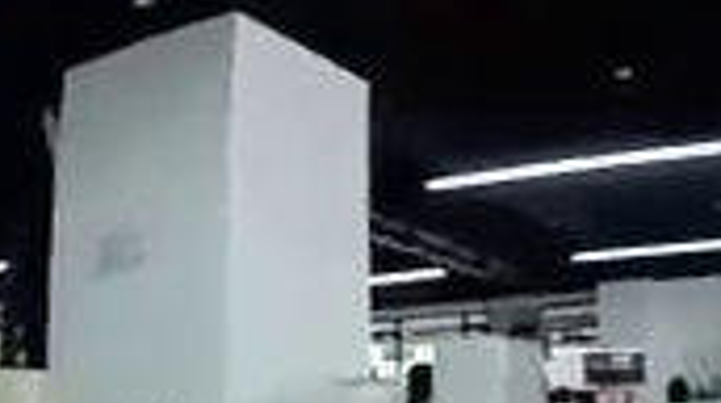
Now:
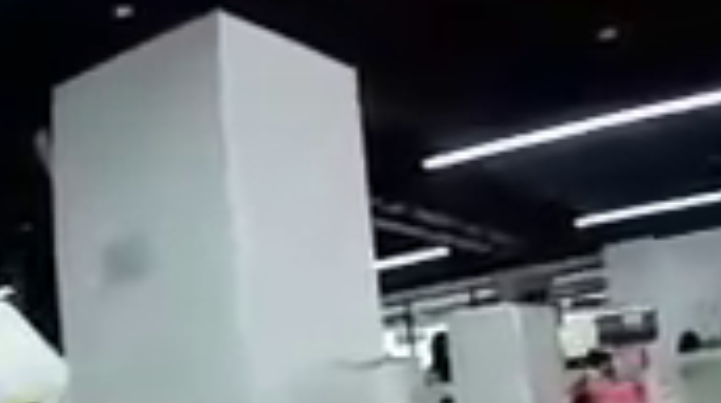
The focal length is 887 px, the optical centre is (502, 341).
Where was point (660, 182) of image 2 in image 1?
[661, 225]
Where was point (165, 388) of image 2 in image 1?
[145, 383]
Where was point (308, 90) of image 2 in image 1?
[319, 99]
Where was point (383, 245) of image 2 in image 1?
[379, 261]
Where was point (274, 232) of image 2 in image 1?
[270, 240]
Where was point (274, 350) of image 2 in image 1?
[258, 357]
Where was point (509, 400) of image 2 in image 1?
out of view
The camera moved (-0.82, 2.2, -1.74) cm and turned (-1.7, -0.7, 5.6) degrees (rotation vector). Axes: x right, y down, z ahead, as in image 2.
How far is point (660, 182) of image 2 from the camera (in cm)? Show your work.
In image 1: (661, 225)
Lens distortion: small
Without the rotation = (661, 225) rotated by (1.7, 0.7, -5.6) degrees = (659, 182)
Parallax in x = 659 − 660 = -1 px, too small to triangulate
Estimated depth ≈ 566.8 cm
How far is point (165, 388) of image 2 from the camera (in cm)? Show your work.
In image 1: (145, 383)
Lens distortion: too large to triangulate
Estimated depth ≈ 337.7 cm
